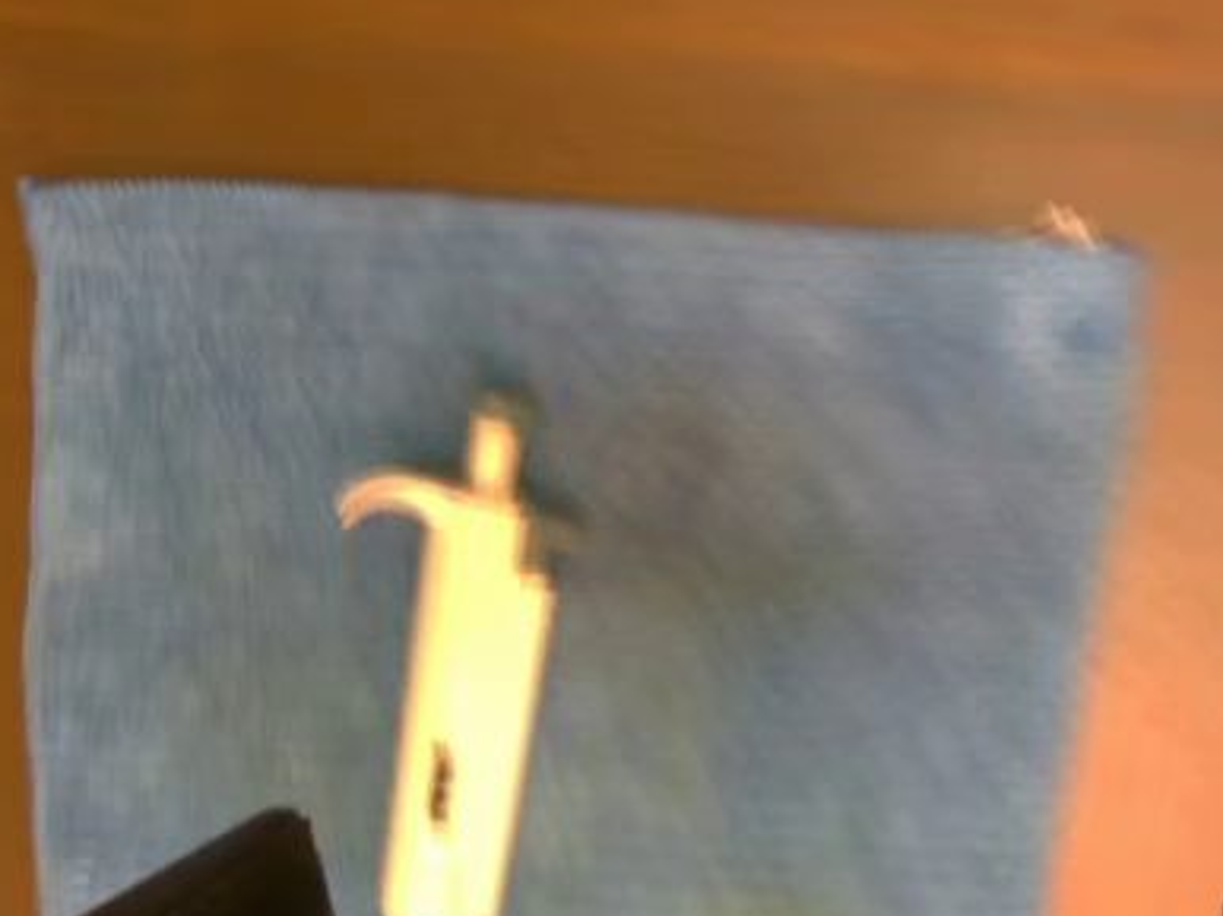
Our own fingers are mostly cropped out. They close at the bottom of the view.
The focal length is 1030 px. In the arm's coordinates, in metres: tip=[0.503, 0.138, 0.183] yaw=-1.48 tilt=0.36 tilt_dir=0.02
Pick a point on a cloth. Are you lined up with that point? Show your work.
Cloth: at (806, 524)
Where the gripper would land: (776, 556)
Error right in the image ≈ 0.008 m
Error up in the image ≈ 0.009 m
Image right, in the arm's axes = (cos(yaw), sin(yaw)) = (cos(-1.48), sin(-1.48)) = (0.091, -0.996)
Image up, in the arm's axes = (-sin(yaw), cos(yaw)) = (0.996, 0.091)
Move = error right * image right + error up * image up = 0.008 * (0.091, -0.996) + 0.009 * (0.996, 0.091) = (0.010, -0.007) m
Goal = tip + move = (0.503, 0.138) + (0.010, -0.007) = (0.513, 0.131) m
Distance to move = sqrt(0.010^2 + (-0.007)^2) = 0.012 m
Lined up (within 0.02 m)? 0.012 < 0.02, so yes
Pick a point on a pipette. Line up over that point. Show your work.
Pipette: at (464, 727)
Where the gripper would land: (776, 556)
Error right in the image ≈ -0.080 m
Error up in the image ≈ -0.042 m
Image right, in the arm's axes = (cos(yaw), sin(yaw)) = (cos(-1.48), sin(-1.48)) = (0.091, -0.996)
Image up, in the arm's axes = (-sin(yaw), cos(yaw)) = (0.996, 0.091)
Move = error right * image right + error up * image up = -0.080 * (0.091, -0.996) + (-0.042) * (0.996, 0.091) = (-0.049, 0.076) m
Goal = tip + move = (0.503, 0.138) + (-0.049, 0.076) = (0.454, 0.214) m
Distance to move = sqrt((-0.049)^2 + 0.076^2) = 0.090 m
Already lined up (within 0.02 m)? 0.090 >= 0.02, so no
